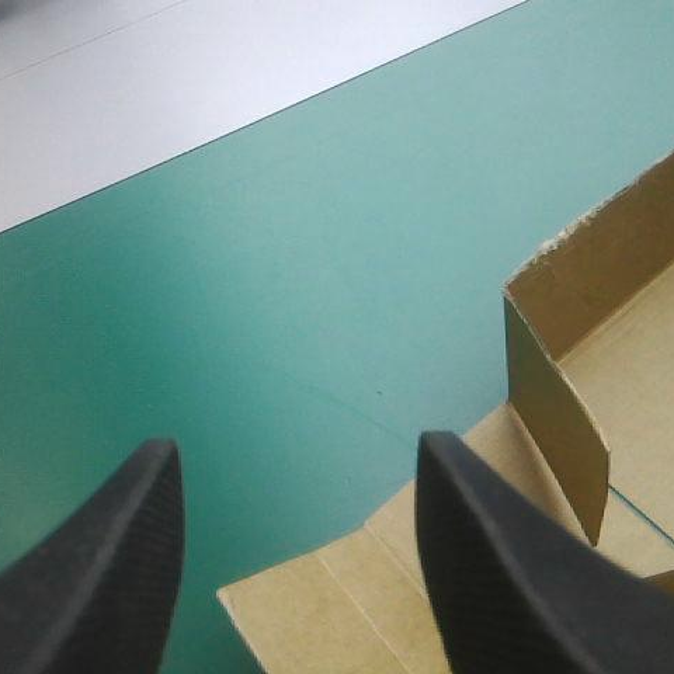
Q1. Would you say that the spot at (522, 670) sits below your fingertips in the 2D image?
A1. yes

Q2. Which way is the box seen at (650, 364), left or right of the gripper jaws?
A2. right

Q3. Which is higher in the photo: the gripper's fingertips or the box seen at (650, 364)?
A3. the box seen at (650, 364)

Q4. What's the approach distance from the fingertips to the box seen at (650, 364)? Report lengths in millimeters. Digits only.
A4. 227

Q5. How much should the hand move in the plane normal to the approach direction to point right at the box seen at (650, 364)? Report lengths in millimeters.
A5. right: 188 and down: 88

